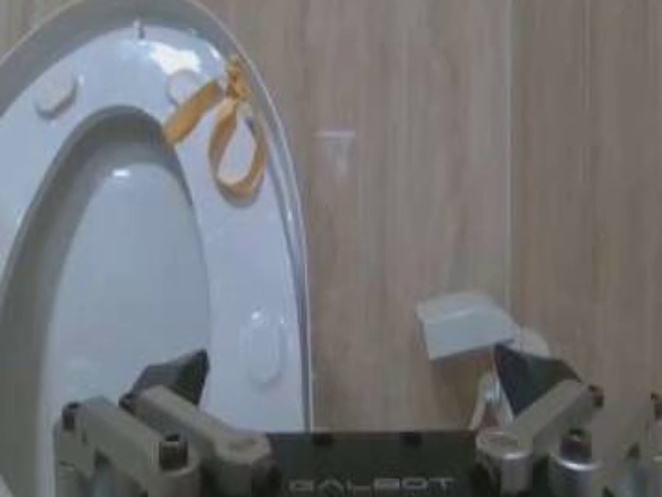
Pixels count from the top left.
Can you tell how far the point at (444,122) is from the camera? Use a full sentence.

Seen from the camera, the point at (444,122) lies at a depth of 85.0cm.

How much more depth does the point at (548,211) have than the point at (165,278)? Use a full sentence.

In this image, the point at (548,211) is behind the point at (165,278) by roughly 13.4cm.

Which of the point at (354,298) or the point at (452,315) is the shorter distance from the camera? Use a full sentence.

Weighing the point at (354,298) against the point at (452,315) for camera distance, the nearer is the point at (452,315).

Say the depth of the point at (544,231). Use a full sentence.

The camera sees the point at (544,231) at a depth of 72.6cm.

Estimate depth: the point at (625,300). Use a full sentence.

From where the picture was taken, the point at (625,300) is about 54.1cm away.

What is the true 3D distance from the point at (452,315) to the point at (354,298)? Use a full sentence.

The real-world distance between the point at (452,315) and the point at (354,298) is approximately 16.7cm.

